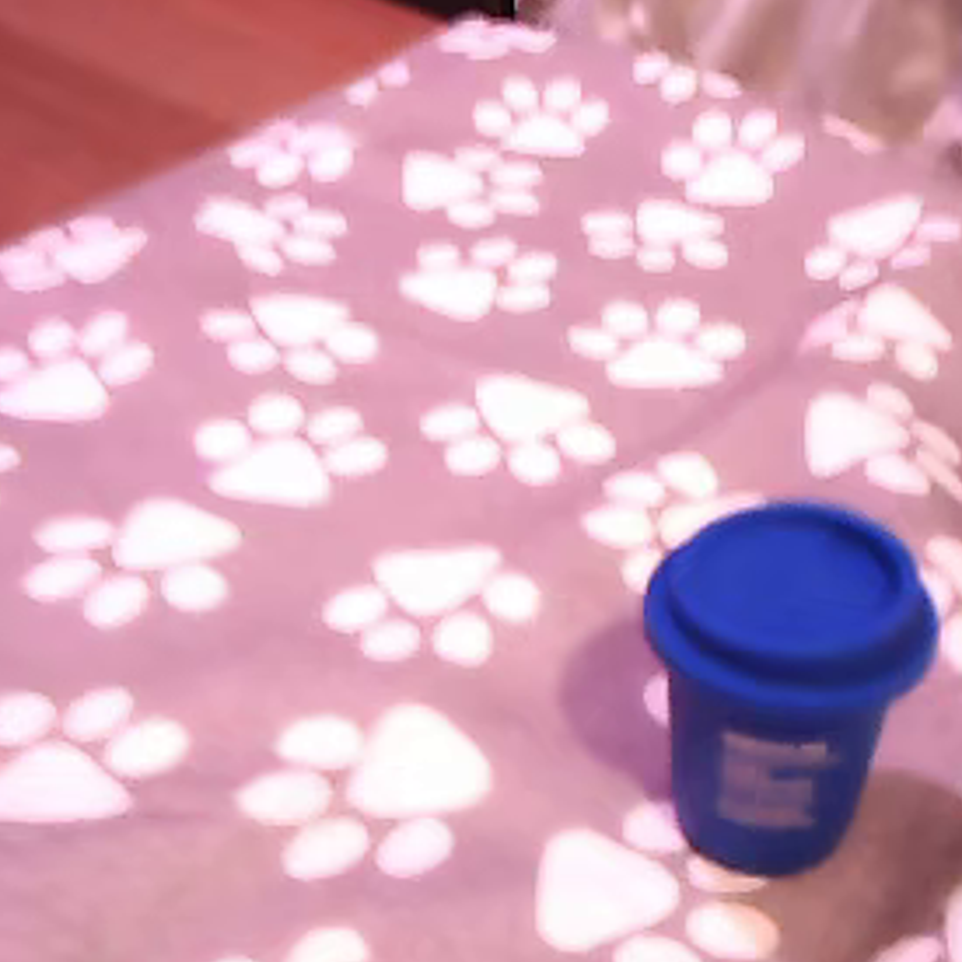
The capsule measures 1.3 inches across.
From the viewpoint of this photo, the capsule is 7.2 inches away.
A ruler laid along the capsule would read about 1.8 inches.
